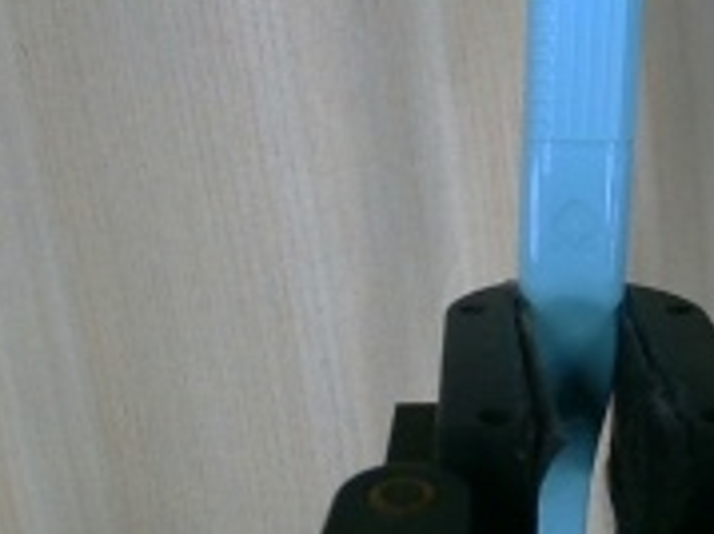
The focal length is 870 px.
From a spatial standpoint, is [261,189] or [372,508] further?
[261,189]

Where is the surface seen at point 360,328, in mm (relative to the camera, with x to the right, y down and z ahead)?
(1, 12, 168)

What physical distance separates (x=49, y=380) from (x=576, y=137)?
13.8 centimetres

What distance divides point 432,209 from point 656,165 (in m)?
0.042

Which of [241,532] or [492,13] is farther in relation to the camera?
[241,532]

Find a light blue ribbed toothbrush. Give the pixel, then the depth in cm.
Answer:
[576, 117], 7.7 cm

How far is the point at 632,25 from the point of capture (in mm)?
75

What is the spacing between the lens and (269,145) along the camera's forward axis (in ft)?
0.547

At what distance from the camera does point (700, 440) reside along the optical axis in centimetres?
6.5

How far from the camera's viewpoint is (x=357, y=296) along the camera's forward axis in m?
0.167

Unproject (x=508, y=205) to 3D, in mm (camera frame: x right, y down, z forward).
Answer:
(28, -11, 158)

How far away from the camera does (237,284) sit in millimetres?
172

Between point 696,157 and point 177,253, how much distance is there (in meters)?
0.099

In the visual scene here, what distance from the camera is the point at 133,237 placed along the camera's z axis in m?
0.176

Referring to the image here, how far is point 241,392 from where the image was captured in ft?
0.576

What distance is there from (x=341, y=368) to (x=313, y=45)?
0.061 m

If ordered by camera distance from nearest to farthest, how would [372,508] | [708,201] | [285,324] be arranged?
[372,508], [708,201], [285,324]

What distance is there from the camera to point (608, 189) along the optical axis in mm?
78
